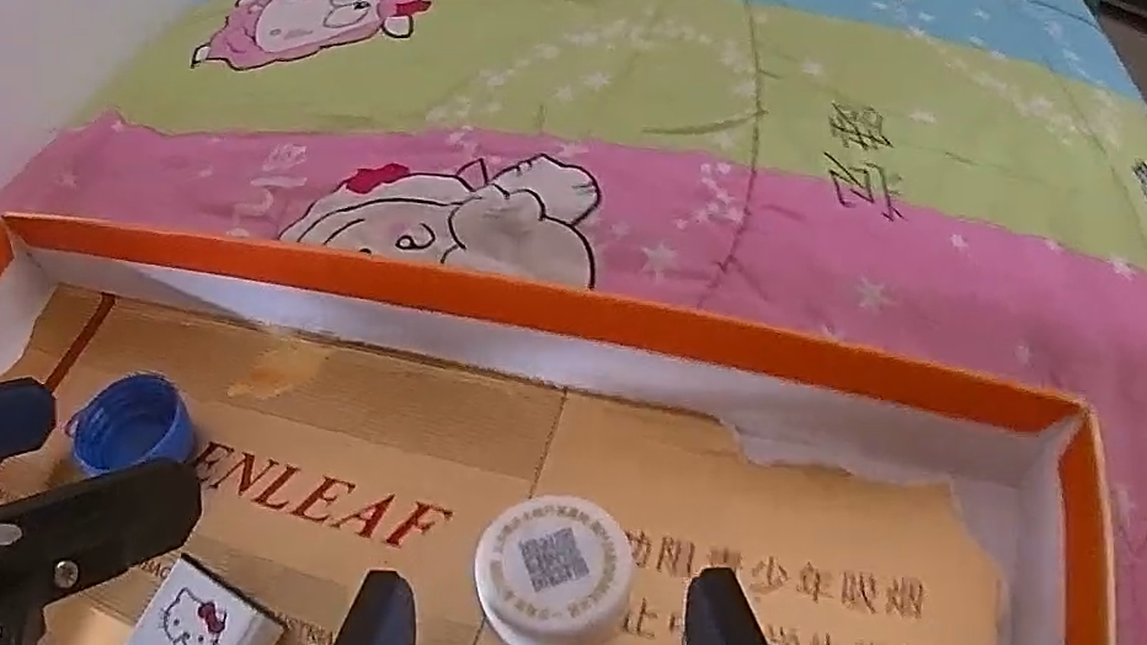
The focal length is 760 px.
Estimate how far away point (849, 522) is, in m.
0.15
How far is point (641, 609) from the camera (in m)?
0.14
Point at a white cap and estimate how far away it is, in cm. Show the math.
Location: (555, 575)
Edge pixels: (479, 601), (632, 550)
Size in the image = √((632 − 479)² + (601 − 550)²) = 161 px
Physical size ≈ 3.0 cm
Depth = focal length × physical size ÷ size in the image = 760 × 3.0 ÷ 161 = 14.2 cm
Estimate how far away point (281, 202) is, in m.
0.23
